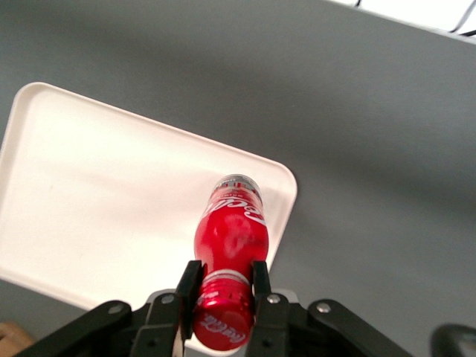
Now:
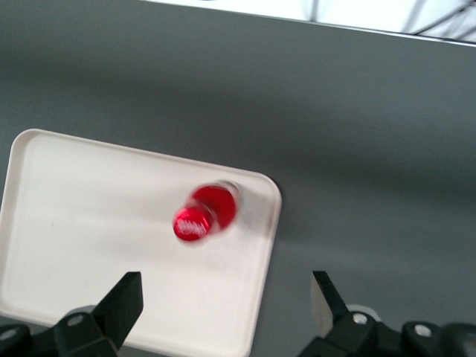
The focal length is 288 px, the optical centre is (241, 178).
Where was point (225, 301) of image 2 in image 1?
hidden
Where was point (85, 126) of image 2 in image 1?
[97, 87]
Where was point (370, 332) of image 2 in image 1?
on the gripper
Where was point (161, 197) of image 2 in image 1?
[171, 174]
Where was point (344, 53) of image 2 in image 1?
[387, 45]
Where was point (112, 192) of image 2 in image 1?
[119, 161]
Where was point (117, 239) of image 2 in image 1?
[119, 212]
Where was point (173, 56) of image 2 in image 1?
[202, 23]
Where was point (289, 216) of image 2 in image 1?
[303, 211]
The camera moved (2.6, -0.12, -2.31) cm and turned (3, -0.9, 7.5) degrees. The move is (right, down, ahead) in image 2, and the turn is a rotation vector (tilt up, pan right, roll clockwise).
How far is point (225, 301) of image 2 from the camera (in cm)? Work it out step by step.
In image 1: hidden, so can't triangulate
Depth by eye ≈ 39.9 cm
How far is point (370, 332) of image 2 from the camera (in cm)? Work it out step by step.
In image 1: it moves with the camera, so can't triangulate
Depth by eye ≈ 8.7 cm
